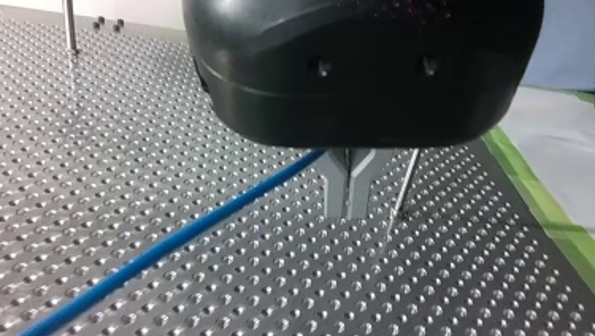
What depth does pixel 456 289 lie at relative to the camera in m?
0.386

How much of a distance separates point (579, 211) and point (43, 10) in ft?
2.654

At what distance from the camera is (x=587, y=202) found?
0.552 meters

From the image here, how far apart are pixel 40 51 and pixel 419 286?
22.17 inches

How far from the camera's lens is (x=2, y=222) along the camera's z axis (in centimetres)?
37.1

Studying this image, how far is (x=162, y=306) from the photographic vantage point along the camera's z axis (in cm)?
32.6

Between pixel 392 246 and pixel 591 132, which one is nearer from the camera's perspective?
pixel 392 246

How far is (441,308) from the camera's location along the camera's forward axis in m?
0.365

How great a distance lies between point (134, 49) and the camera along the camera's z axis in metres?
0.705

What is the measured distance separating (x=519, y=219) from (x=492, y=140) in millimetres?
184

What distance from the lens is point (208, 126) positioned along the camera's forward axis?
54.9cm

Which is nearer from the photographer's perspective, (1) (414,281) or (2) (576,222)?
(1) (414,281)

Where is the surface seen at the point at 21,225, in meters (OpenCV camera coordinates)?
(-0.209, 0.044, 0.371)

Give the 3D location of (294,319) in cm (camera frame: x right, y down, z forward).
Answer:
(-0.2, 10.6, 33.4)

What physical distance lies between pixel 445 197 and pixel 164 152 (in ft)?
0.960

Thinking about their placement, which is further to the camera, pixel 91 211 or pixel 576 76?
pixel 576 76

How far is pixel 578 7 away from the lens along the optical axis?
1100mm
